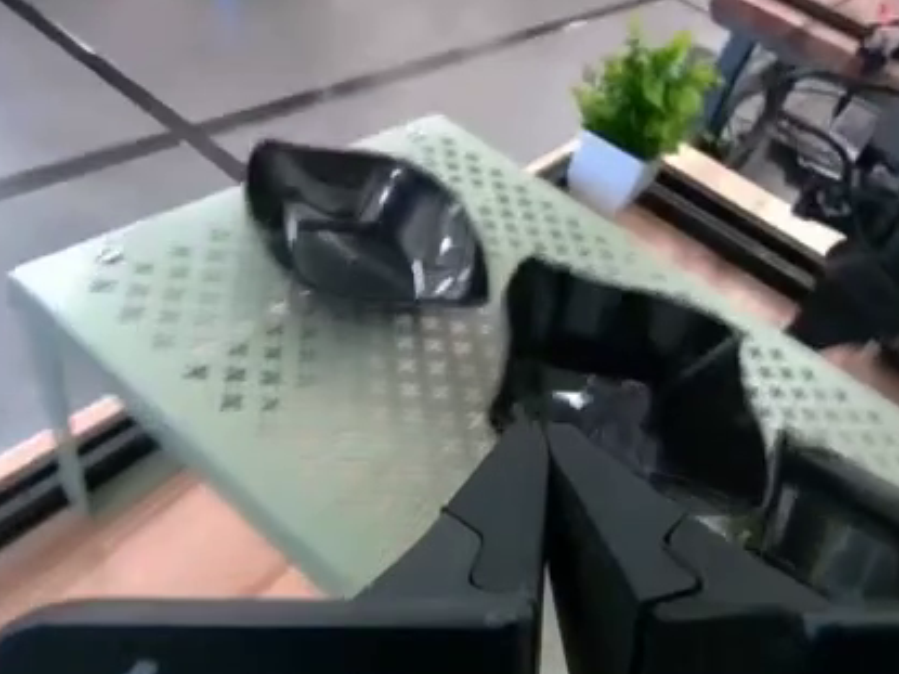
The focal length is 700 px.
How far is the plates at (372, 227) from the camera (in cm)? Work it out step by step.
Real size ≈ 8.4 cm
Endpoints: (252, 212), (480, 241)
Size in pixels = √((480 − 252)² + (241 − 212)²) = 230 px
Depth = focal length × real size ÷ size in pixels = 700 × 8.4 ÷ 230 = 25.6 cm
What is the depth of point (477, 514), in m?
0.073
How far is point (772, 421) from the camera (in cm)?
28.3
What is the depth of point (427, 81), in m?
2.757
